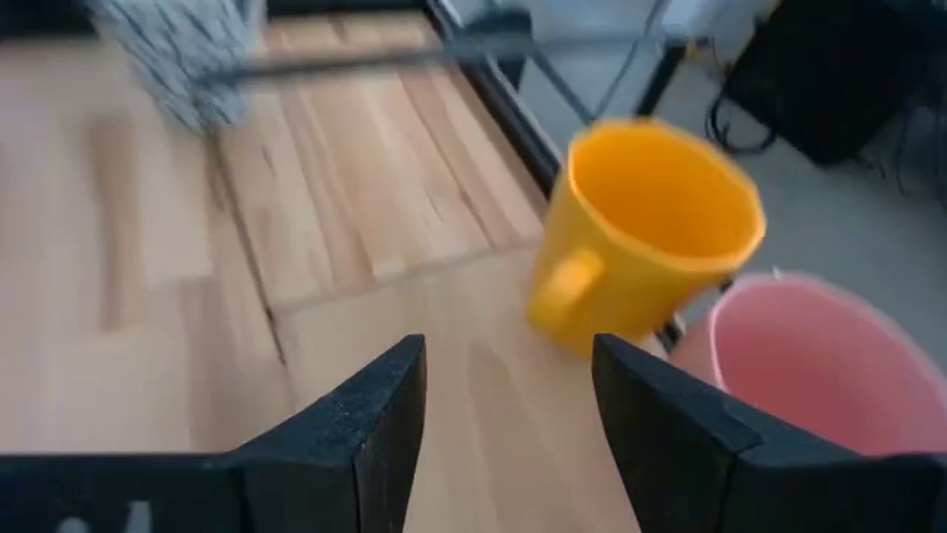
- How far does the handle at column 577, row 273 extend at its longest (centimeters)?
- At its longest, the handle at column 577, row 273 measures roughly 3.6 cm.
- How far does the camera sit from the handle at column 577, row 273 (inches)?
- From where the picture was taken, the handle at column 577, row 273 is about 7.5 in away.
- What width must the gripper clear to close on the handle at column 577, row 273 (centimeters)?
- The true width of the handle at column 577, row 273 is 1.4 cm.
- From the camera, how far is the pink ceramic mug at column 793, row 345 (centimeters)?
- Looking through the camera, the pink ceramic mug at column 793, row 345 is about 19.3 cm away.
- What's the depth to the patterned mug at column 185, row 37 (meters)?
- Looking through the camera, the patterned mug at column 185, row 37 is about 0.314 m away.
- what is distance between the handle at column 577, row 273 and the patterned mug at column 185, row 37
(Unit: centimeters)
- Measured in 3D, the distance from the handle at column 577, row 273 to the patterned mug at column 185, row 37 is 30.6 cm.
